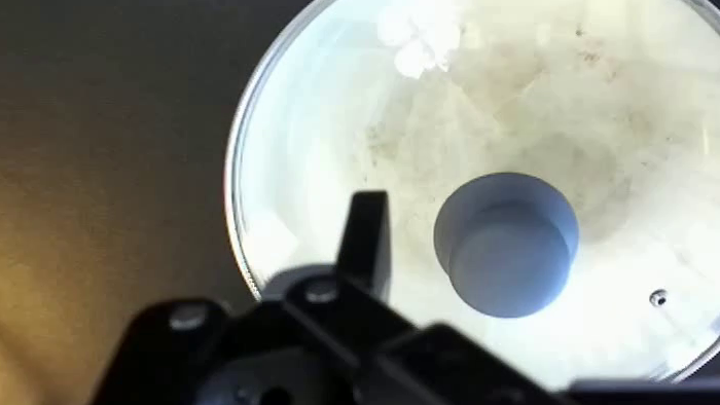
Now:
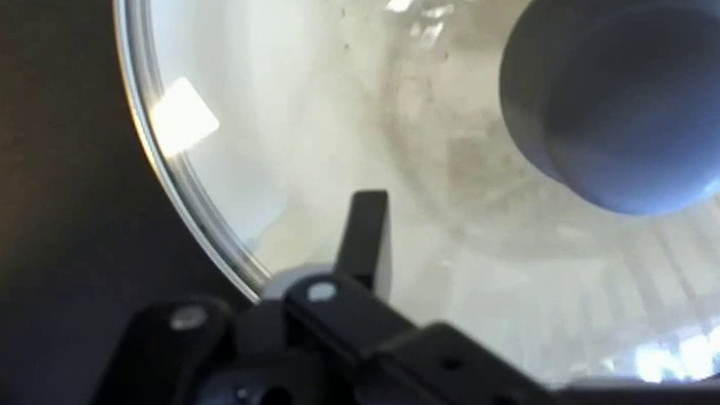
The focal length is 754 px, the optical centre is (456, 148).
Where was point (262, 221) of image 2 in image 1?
hidden
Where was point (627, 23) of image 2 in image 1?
[487, 220]
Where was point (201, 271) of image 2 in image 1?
hidden
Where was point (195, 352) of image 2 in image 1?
on the gripper
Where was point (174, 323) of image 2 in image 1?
on the gripper
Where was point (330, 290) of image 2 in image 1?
on the gripper
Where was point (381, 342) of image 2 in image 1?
on the gripper
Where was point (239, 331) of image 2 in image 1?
on the gripper
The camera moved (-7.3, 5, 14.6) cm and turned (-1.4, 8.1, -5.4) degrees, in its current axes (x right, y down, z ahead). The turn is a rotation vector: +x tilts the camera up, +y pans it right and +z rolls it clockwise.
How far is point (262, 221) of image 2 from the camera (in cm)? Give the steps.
Match in image 1: hidden, so can't triangulate
Depth ≈ 31.1 cm
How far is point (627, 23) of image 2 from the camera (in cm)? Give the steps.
Match in image 1: (487, 220)
Lens distortion: small
Without the rotation = (487, 220) rotated by (1.4, -8.1, 5.4) degrees = (374, 199)
Parallax in x = 374 - 627 = -253 px
Pixels from centre = 374 - 456 = -82 px
Depth = (focal length · move right - pixels from centre · move ahead) / parallax = (754 · (-7.3) - (-82) · 14.6) / (-253) = (-5504.2 - (-1197.2)) / (-253) = -4307 / (-253) = 17.0 cm
